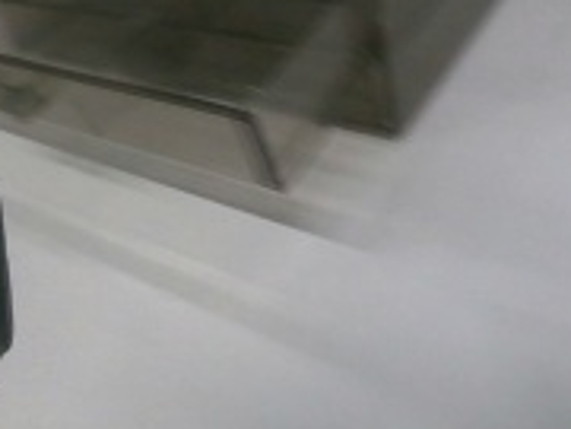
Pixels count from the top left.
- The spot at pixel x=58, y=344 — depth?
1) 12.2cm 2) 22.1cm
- 2
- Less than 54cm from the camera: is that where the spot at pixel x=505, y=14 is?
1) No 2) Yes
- 2
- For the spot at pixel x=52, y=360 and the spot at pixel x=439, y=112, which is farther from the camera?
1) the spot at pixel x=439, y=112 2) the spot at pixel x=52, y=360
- 1
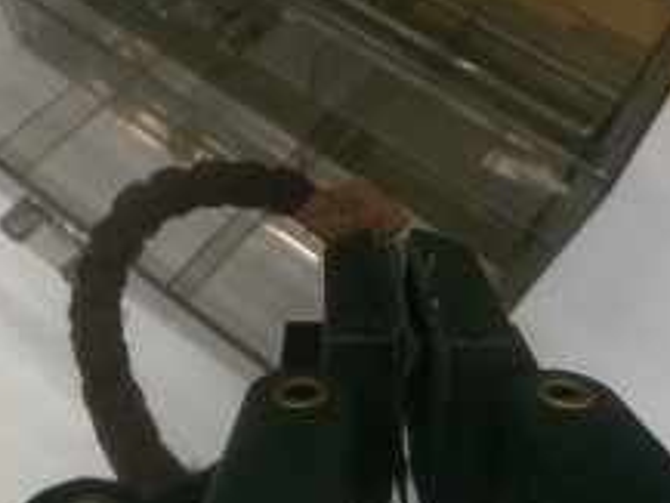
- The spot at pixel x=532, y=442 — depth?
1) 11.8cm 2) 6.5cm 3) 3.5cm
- 2
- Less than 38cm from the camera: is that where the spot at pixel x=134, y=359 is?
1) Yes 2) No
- 1
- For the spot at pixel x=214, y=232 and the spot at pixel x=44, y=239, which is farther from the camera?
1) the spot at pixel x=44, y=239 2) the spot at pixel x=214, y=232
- 2
